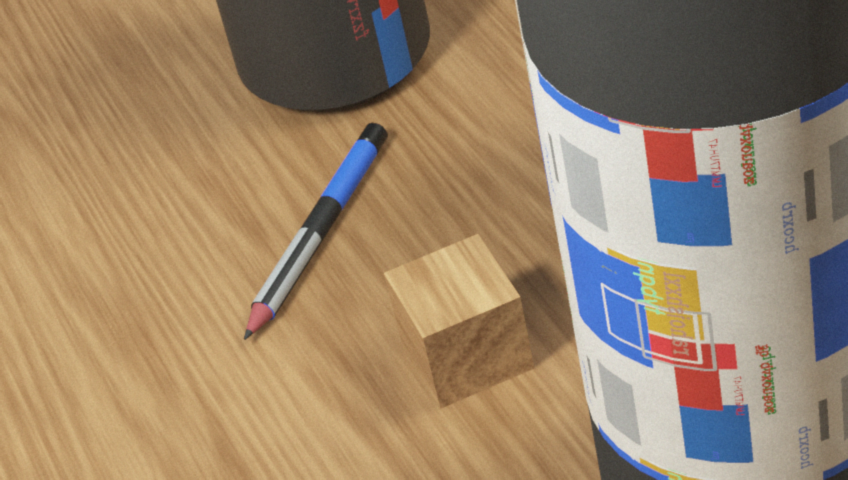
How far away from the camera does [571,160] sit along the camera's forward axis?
0.424 metres

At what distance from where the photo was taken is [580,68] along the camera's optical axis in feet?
1.314

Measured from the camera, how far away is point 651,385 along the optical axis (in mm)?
456

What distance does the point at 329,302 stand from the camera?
1.958 ft

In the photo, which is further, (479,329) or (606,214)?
(479,329)

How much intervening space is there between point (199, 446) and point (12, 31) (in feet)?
0.700

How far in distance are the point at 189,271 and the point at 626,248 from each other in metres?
0.217

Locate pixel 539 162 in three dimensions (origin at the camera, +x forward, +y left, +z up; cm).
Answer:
(62.4, -3.4, 2.3)

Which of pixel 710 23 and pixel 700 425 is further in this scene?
pixel 700 425

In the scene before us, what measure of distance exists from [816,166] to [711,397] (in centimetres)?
6.6

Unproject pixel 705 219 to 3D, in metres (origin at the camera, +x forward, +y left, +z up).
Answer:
(0.414, -0.055, 0.004)

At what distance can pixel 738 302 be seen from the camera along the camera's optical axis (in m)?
0.429

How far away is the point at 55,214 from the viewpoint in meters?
0.645

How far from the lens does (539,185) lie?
2.024ft

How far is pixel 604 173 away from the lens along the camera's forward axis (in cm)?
41.7

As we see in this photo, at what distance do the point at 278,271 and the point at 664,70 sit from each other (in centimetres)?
23.0

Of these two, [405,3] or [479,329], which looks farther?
[405,3]

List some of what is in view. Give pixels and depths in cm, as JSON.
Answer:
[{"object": "block", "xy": [460, 320], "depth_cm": 54.4}]
